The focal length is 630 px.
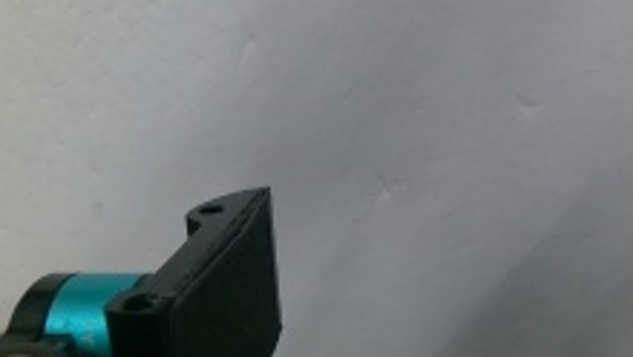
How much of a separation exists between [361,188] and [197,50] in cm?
5.1

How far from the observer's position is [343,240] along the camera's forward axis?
151 millimetres

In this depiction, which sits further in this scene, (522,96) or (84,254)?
(84,254)

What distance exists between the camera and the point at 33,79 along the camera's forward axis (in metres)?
0.17

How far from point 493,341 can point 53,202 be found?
11.8 centimetres

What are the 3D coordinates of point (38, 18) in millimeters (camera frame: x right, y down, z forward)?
(-66, -39, 167)

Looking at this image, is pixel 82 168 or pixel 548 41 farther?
pixel 82 168

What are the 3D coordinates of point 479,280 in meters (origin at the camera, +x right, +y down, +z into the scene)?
(0.038, 0.024, 0.143)

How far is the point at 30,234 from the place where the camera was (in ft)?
0.59

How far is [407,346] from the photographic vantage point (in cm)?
15.1

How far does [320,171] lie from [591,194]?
0.06 m

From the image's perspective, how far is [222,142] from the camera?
0.16 m

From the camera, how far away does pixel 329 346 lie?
0.16 meters

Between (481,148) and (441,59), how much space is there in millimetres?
22

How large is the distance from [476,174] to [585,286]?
0.04 m

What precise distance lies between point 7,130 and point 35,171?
0.01 meters

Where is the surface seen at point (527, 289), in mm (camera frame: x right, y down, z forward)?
(49, 26, 139)

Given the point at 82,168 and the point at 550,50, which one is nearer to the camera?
the point at 550,50

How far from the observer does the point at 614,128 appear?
12.8 centimetres

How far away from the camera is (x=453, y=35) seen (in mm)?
136

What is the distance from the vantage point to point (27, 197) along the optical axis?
17.7 centimetres
